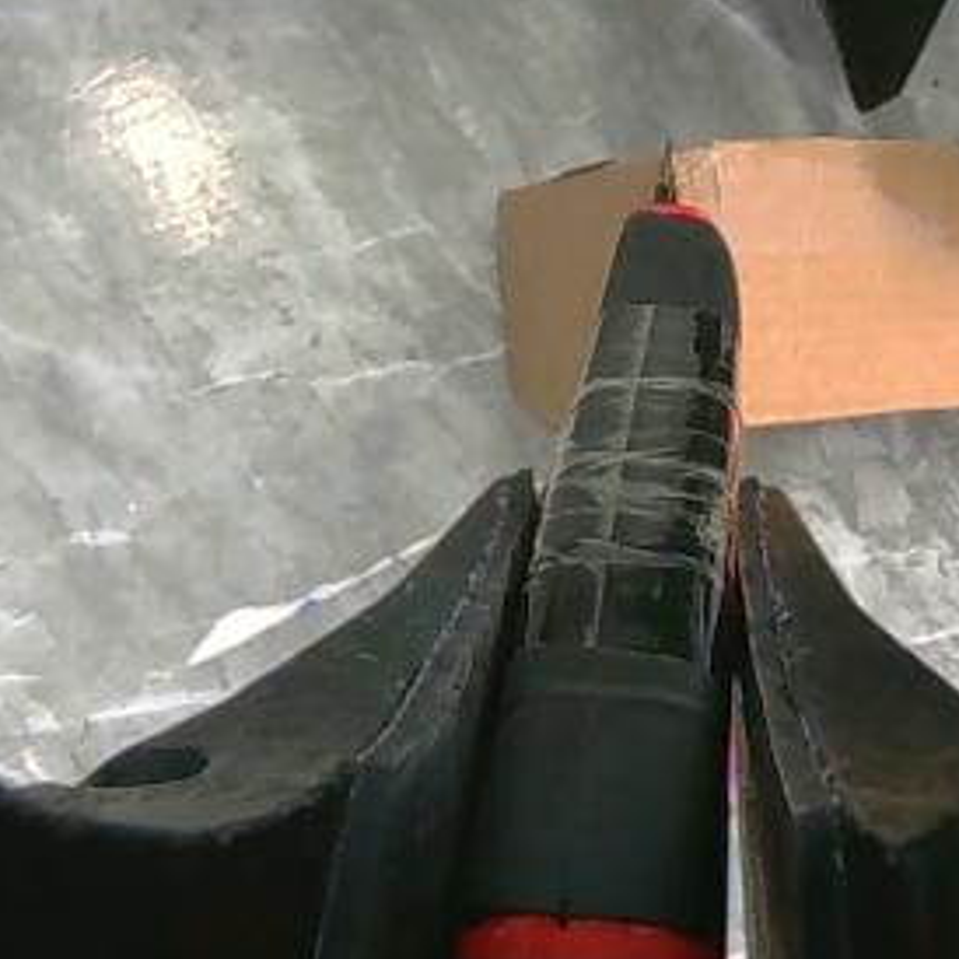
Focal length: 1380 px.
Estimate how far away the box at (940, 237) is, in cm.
27.0
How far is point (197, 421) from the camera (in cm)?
29.4
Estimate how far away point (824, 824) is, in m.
0.06
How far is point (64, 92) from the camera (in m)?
0.28
